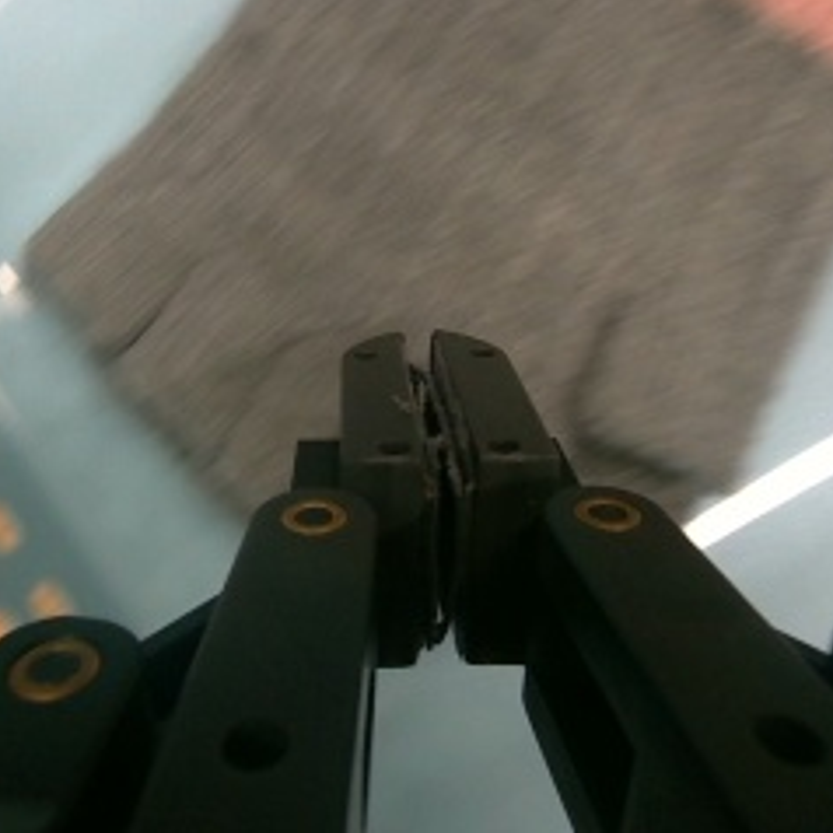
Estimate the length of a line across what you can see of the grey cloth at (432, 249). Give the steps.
True size ≈ 14.6 cm
Edges: (29, 246), (827, 253)
Size in the image = √((827 - 29)² + (253 - 246)²) = 798 px
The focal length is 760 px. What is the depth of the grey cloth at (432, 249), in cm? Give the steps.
Distance from the camera = focal length × true size / size in the image = 760 × 14.6 / 798 = 13.9 cm
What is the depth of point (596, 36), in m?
0.139
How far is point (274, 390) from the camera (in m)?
0.140
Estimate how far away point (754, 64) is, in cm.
13.8
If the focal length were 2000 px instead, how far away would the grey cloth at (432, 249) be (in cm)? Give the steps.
Distance from the camera = focal length × true size / size in the image = 2000 × 14.6 / 798 = 36.6 cm
